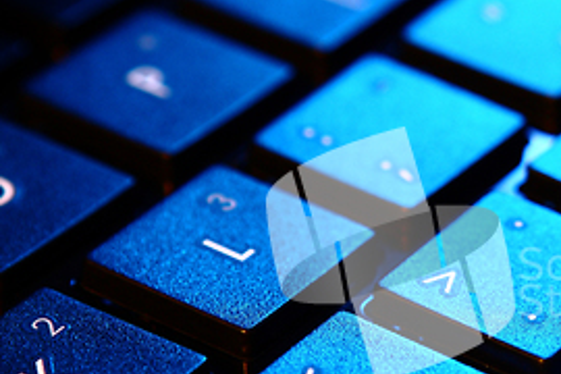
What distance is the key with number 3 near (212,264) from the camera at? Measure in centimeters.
12.0cm.

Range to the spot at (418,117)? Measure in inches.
5.2in, roughly.

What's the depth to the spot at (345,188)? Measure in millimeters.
It's roughly 126mm from the lens.

